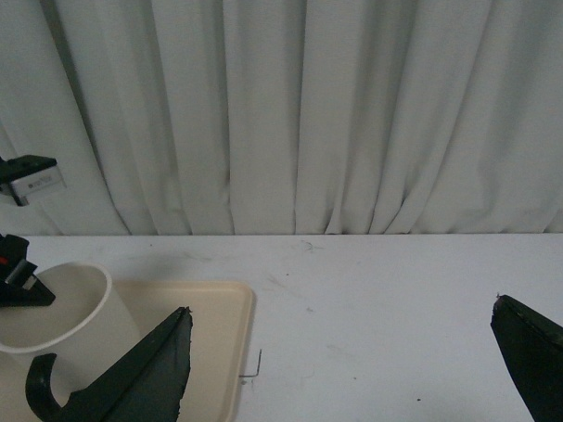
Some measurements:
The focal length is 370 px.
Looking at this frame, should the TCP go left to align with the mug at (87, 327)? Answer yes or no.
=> Yes
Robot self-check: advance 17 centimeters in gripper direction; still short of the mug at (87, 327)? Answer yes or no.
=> No
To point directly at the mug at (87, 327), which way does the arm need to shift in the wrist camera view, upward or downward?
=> Down
